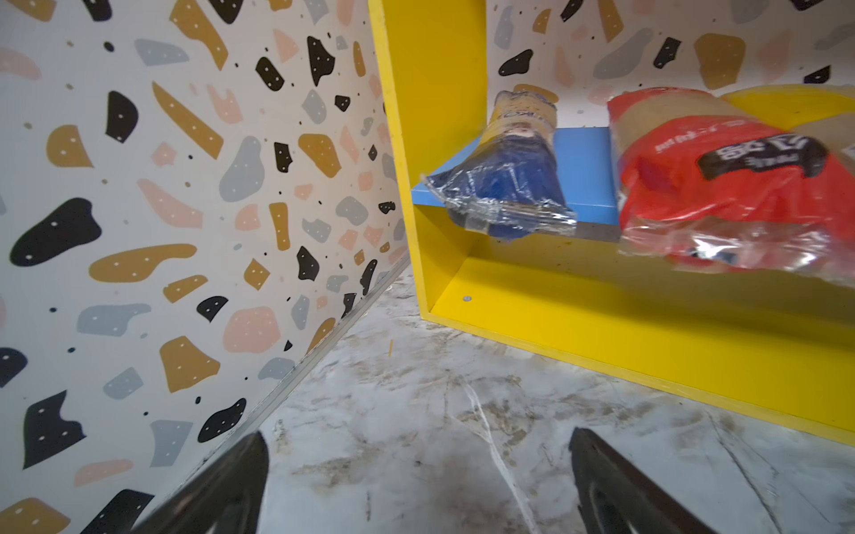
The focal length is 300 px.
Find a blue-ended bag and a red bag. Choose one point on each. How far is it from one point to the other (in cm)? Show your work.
Blue-ended bag: at (509, 194), depth ≈ 16.4 cm
Red bag: at (722, 185), depth ≈ 12.0 cm
Gap in the image plane ≈ 7.3 cm
Depth gap = 16.4 − 12.0 = 4.4 cm
Distance = √(gap in the image plane² + depth gap²) = √(7.3² + 4.4²) = 8.5 cm
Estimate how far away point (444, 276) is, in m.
0.350
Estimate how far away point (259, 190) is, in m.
0.308
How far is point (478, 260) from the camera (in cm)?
39.5
